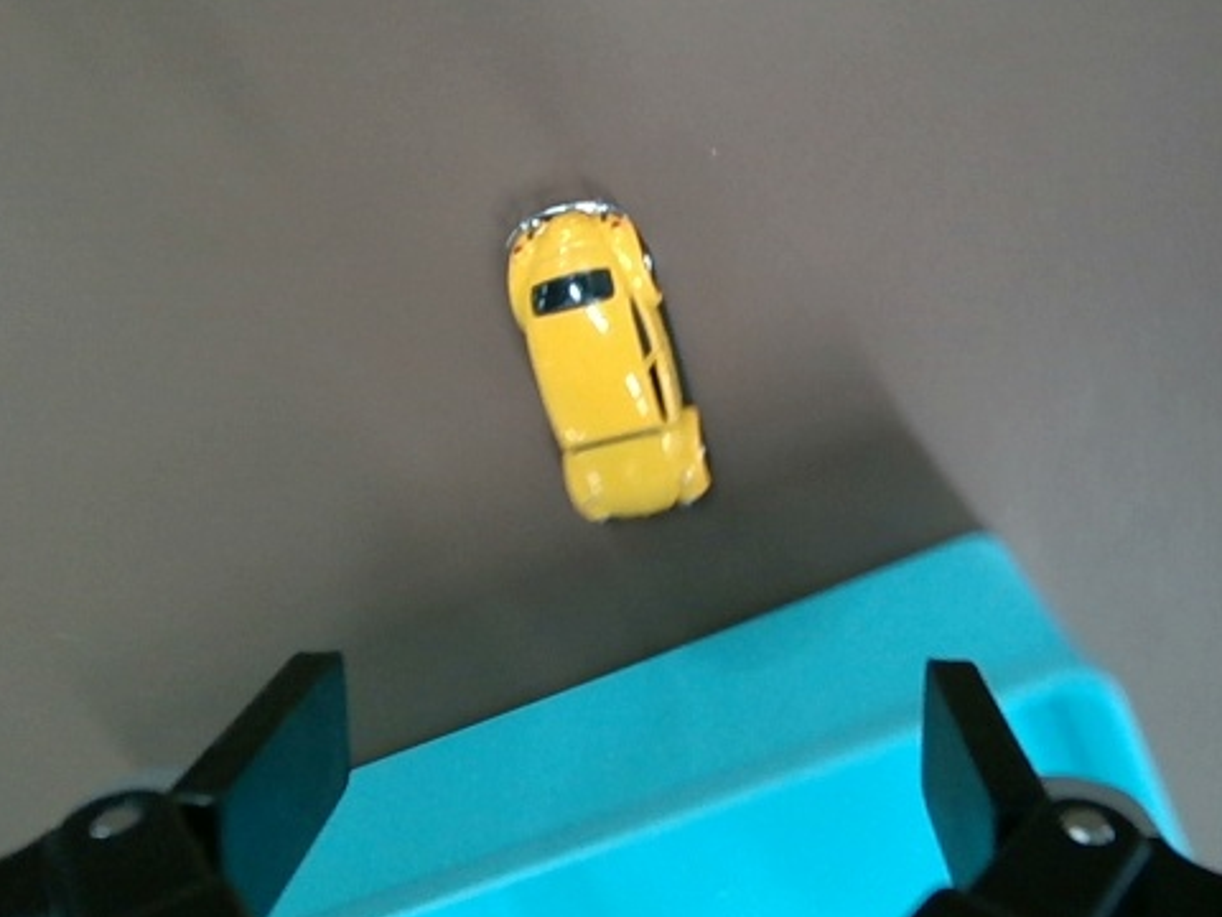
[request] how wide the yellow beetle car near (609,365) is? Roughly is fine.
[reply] 5 cm
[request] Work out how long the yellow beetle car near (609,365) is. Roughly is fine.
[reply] 11 cm
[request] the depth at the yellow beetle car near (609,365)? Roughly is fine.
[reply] 31 cm
